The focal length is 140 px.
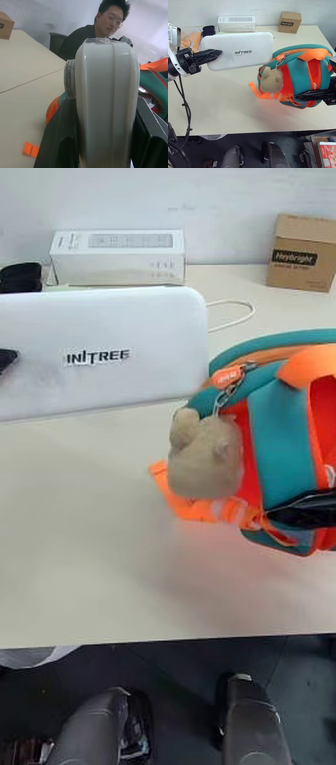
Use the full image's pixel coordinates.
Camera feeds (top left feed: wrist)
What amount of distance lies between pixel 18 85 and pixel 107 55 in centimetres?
40.2

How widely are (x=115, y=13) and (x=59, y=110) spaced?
92.0cm

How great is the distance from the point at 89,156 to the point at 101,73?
0.127 ft

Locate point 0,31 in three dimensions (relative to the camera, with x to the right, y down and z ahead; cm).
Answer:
(-34.0, -21.2, 55.5)

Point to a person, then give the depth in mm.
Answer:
[104,24], 873 mm

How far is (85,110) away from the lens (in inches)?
2.31

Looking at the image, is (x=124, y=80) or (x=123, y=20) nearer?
(x=124, y=80)

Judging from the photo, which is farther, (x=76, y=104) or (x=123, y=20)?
(x=123, y=20)

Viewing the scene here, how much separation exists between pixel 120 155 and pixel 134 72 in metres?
0.039

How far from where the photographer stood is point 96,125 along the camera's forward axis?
0.195 ft

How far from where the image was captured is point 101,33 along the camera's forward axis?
2.953ft

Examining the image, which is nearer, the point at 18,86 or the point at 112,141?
the point at 112,141

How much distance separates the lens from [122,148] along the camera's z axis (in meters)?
0.063

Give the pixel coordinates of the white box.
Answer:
(106,105)

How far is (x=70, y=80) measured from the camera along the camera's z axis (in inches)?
2.88

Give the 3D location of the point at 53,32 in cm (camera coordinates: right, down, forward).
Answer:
(-23.8, -40.3, 107.2)

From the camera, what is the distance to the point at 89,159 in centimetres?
6.4

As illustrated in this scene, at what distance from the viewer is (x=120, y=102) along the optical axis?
0.058 metres

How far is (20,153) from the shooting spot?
0.263m
